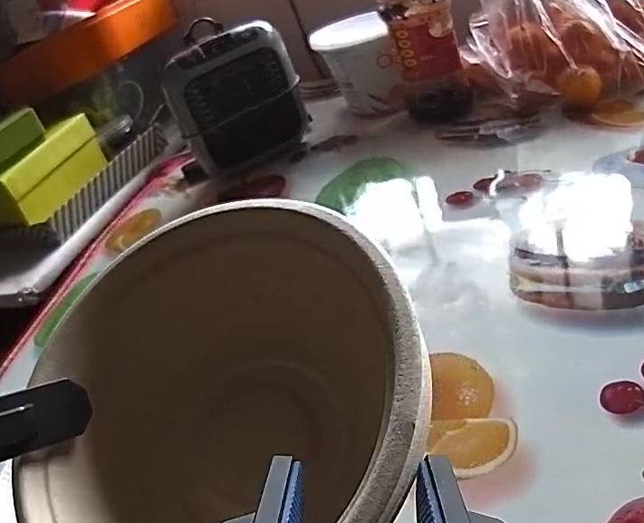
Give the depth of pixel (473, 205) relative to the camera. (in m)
approx. 0.365 meters

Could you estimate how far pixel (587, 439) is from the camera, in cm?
approx. 20.3 centimeters

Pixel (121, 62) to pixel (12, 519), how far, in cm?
approx. 65.6 centimeters

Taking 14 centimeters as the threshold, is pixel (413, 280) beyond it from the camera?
yes

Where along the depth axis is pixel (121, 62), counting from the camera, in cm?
approx. 73.4 centimeters

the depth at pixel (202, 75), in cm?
approx. 47.2 centimeters

